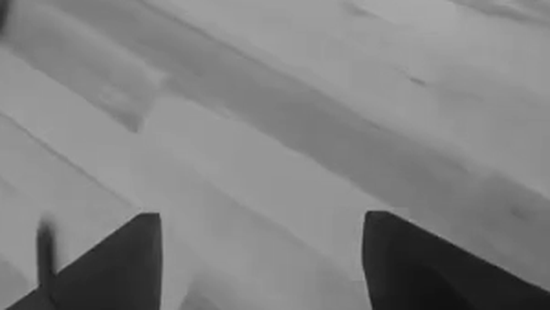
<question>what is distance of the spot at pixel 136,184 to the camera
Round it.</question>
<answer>The camera is 39 cm from the spot at pixel 136,184.</answer>
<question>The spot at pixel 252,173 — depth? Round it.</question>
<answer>Looks like 36 cm.</answer>
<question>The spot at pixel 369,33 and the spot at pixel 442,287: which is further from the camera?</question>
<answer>The spot at pixel 369,33 is deeper.</answer>
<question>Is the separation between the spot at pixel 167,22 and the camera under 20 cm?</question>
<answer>No.</answer>
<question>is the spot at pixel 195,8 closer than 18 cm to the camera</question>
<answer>No.</answer>
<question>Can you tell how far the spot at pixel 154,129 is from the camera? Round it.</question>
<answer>The depth is 39 cm.</answer>
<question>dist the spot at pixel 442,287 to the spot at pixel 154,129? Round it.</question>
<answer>roughly 32 cm</answer>
